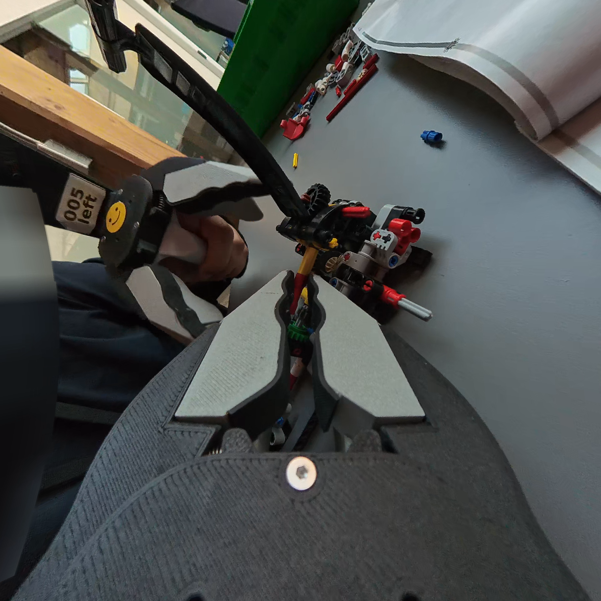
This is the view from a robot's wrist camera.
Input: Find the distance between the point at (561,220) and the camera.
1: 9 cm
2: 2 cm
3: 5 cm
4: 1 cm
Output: 1
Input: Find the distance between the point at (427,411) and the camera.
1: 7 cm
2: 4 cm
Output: 1
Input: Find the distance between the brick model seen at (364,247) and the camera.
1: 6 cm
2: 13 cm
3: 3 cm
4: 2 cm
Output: 2
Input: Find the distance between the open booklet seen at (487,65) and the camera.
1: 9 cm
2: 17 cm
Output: 1
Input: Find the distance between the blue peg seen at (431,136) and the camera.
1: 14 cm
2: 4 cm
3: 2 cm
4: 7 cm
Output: 1
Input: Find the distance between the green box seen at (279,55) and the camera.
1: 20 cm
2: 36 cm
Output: 2
